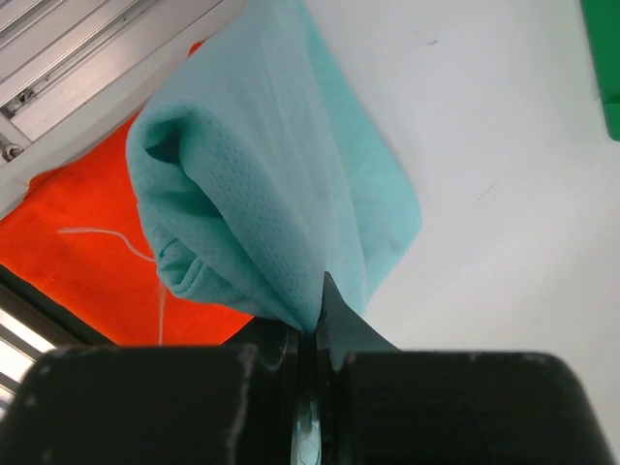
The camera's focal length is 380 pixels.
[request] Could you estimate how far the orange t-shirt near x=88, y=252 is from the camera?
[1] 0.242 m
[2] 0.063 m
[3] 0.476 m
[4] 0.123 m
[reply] [1] 0.242 m
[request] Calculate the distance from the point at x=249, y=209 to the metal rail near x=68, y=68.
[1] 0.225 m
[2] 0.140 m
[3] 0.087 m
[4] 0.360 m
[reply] [1] 0.225 m
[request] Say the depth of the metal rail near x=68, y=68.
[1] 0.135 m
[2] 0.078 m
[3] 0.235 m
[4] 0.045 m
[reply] [3] 0.235 m
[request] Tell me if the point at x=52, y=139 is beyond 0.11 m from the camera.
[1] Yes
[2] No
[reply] [1] Yes
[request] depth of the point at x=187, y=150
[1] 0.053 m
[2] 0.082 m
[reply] [2] 0.082 m
